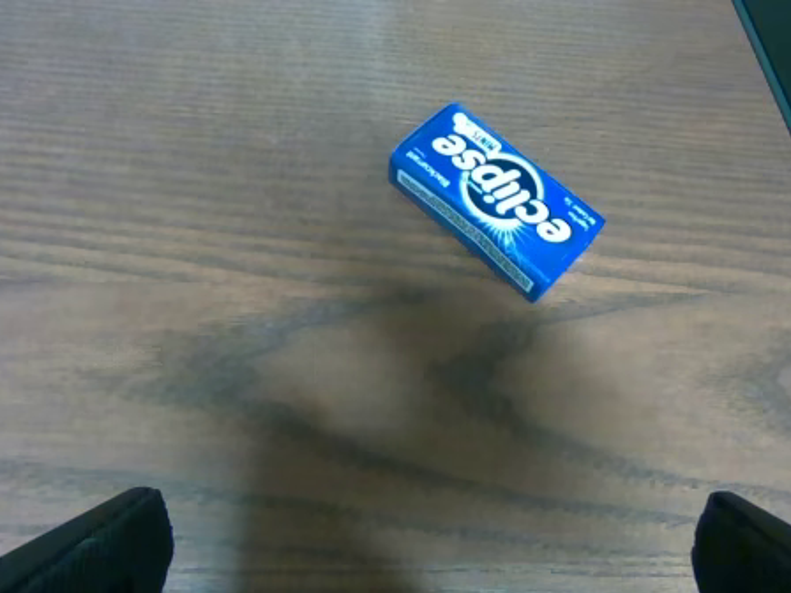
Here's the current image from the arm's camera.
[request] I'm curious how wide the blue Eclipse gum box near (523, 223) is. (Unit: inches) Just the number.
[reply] 1.5
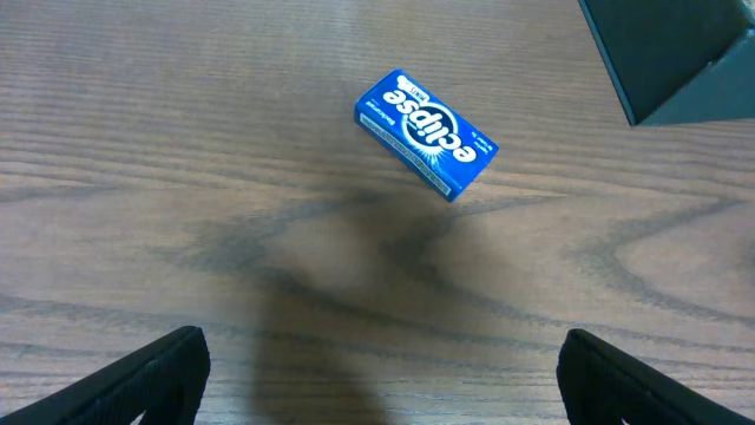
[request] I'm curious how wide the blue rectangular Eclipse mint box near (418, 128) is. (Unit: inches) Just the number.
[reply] 1.5
